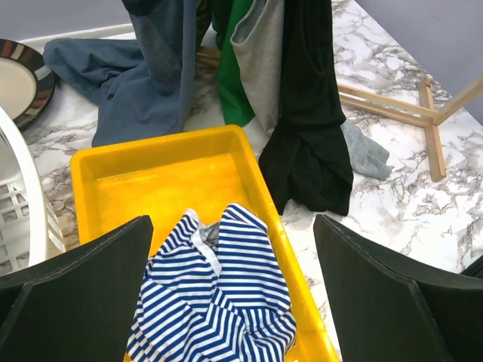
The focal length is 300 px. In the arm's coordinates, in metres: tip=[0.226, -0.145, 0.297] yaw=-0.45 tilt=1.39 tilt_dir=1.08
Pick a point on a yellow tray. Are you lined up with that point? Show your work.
Yellow tray: at (204, 170)
Going straight down, the gripper lands at: (203, 294)
Error right in the image ≈ -0.008 m
Error up in the image ≈ 0.202 m
Image right, in the arm's axes = (cos(yaw), sin(yaw)) = (cos(-0.45), sin(-0.45)) = (0.900, -0.435)
Image up, in the arm's axes = (-sin(yaw), cos(yaw)) = (0.435, 0.900)
Move = error right × image right + error up × image up = -0.008 × (0.900, -0.435) + 0.202 × (0.435, 0.900) = (0.081, 0.185) m
Target = tip + move = (0.226, -0.145) + (0.081, 0.185) = (0.307, 0.040) m
Distance to move = √(0.081² + 0.185²) = 0.202 m
Lined up (within 0.02 m)? 0.202 ≥ 0.02, so no
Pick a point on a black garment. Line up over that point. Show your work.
Black garment: at (306, 169)
Going straight down, the gripper lands at: (203, 294)
Error right in the image ≈ 0.147 m
Error up in the image ≈ 0.188 m
Image right, in the arm's axes = (cos(yaw), sin(yaw)) = (cos(-0.45), sin(-0.45)) = (0.900, -0.435)
Image up, in the arm's axes = (-sin(yaw), cos(yaw)) = (0.435, 0.900)
Move = error right × image right + error up × image up = 0.147 × (0.900, -0.435) + 0.188 × (0.435, 0.900) = (0.214, 0.105) m
Target = tip + move = (0.226, -0.145) + (0.214, 0.105) = (0.440, -0.040) m
Distance to move = √(0.214² + 0.105²) = 0.238 m
Lined up before the move (within 0.02 m)? 0.238 ≥ 0.02, so no
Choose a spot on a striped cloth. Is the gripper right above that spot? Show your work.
Striped cloth: at (210, 305)
Going straight down, the gripper lands at: (203, 294)
Error right in the image ≈ 0.010 m
Error up in the image ≈ -0.011 m
Image right, in the arm's axes = (cos(yaw), sin(yaw)) = (cos(-0.45), sin(-0.45)) = (0.900, -0.435)
Image up, in the arm's axes = (-sin(yaw), cos(yaw)) = (0.435, 0.900)
Move = error right × image right + error up × image up = 0.010 × (0.900, -0.435) + (-0.011) × (0.435, 0.900) = (0.004, -0.014) m
Target = tip + move = (0.226, -0.145) + (0.004, -0.014) = (0.230, -0.159) m
Distance to move = √(0.004² + (-0.014)²) = 0.015 m
Lined up (within 0.02 m)? 0.015 < 0.02, so yes
